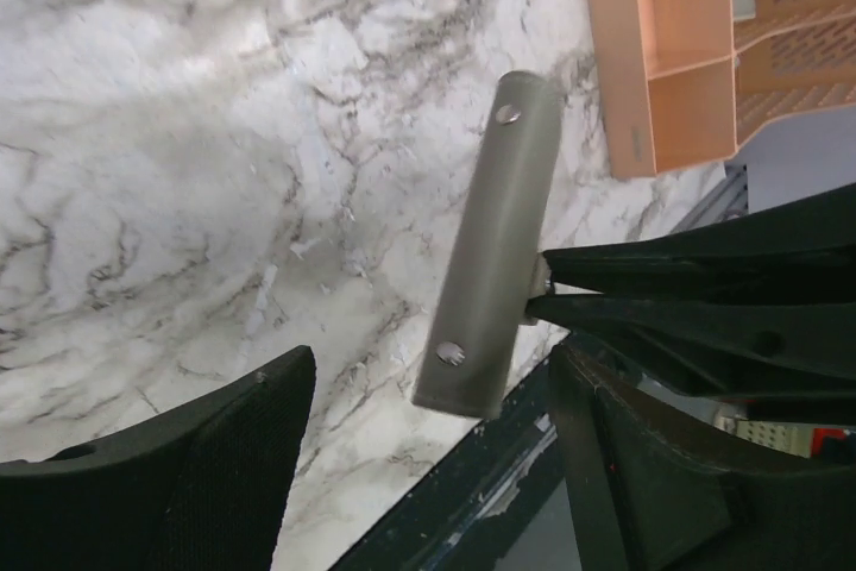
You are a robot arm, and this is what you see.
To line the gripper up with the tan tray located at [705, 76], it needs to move 8.7 in right.
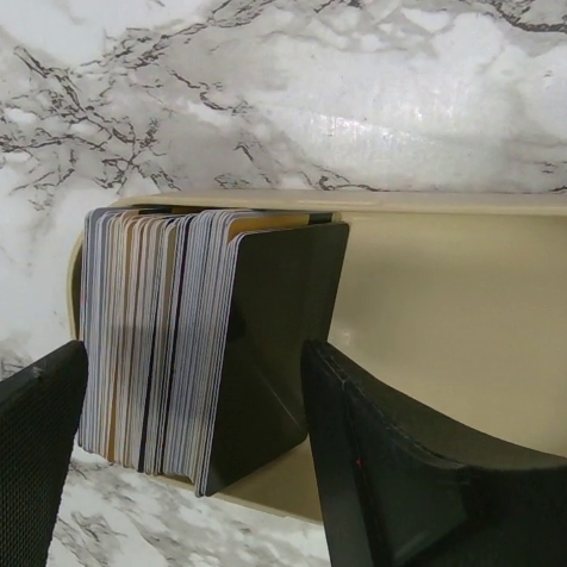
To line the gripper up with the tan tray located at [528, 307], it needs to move 4.0 in right.
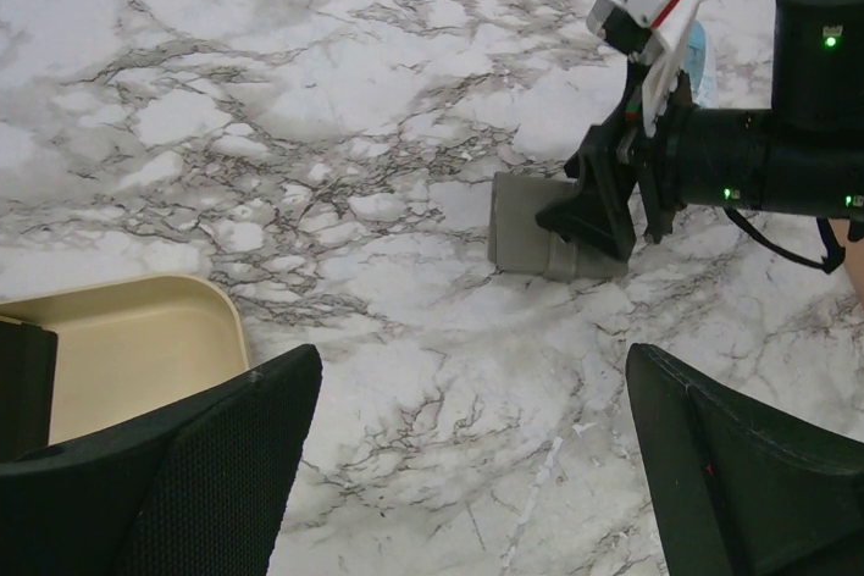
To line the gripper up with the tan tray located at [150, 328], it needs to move 7.9 in left.
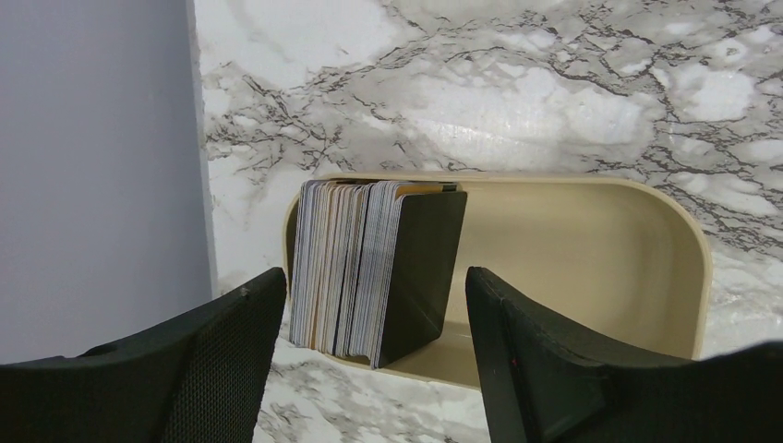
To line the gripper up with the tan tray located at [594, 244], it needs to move 4.1 in right.
